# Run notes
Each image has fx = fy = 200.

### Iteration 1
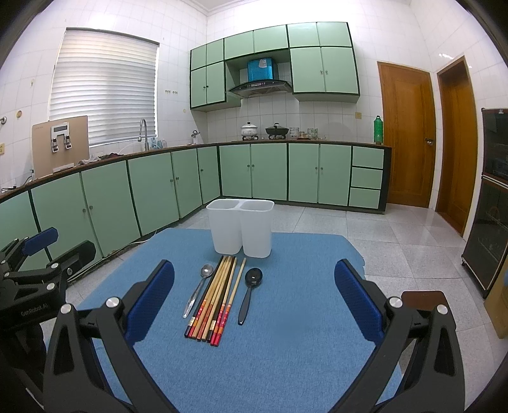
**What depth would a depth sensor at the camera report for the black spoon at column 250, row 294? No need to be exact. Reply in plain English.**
Approximately 33 cm.


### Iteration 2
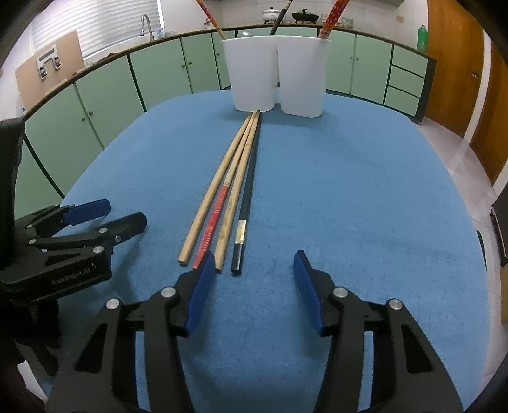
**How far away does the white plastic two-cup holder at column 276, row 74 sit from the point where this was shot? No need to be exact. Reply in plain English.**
It's 23 cm away.

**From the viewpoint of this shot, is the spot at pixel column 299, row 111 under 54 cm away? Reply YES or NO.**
YES

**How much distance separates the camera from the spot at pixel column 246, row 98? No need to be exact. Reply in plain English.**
26 cm from the camera.

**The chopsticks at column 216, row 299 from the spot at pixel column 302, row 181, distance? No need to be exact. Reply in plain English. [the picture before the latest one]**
About 203 cm, straight-line.

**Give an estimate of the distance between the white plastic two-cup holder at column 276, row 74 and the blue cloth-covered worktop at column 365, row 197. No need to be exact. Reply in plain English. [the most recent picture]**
Close to 21 cm.

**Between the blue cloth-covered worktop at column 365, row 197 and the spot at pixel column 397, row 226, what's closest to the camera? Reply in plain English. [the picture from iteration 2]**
Going with the spot at pixel column 397, row 226.

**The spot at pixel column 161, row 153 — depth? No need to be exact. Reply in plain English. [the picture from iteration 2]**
23 cm or so.

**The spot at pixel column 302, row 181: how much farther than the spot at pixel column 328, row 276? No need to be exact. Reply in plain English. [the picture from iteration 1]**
Roughly 182 cm.

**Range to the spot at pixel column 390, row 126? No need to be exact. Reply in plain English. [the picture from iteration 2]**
Estimated at 24 cm.

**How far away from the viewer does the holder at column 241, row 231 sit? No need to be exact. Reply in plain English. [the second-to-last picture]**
That's 44 cm.

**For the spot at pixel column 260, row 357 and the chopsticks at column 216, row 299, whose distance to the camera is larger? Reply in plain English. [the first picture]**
The chopsticks at column 216, row 299.

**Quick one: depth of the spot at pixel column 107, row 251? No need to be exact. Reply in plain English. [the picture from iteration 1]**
Around 119 cm.

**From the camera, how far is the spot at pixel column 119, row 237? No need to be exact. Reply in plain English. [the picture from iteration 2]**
Estimated at 12 cm.

